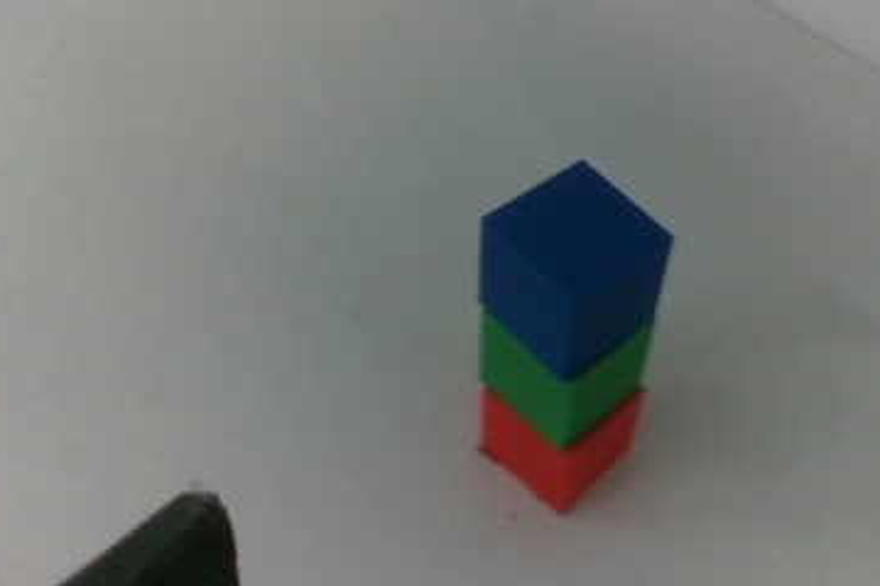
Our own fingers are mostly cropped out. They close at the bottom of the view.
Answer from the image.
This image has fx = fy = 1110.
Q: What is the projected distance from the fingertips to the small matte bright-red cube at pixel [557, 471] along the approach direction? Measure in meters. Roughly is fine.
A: 0.31 m
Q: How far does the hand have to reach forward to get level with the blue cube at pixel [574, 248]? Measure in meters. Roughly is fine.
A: 0.27 m
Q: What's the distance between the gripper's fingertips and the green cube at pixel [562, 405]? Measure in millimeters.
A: 312 mm
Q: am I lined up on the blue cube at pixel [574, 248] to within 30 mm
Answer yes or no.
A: no
